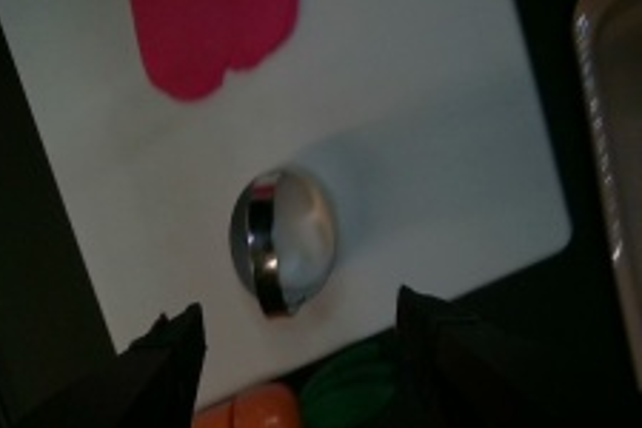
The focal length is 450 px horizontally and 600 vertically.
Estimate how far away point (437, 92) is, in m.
0.233
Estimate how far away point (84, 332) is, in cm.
30.0
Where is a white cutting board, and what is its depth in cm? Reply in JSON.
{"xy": [403, 81], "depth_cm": 23.6}
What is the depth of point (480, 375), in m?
0.095
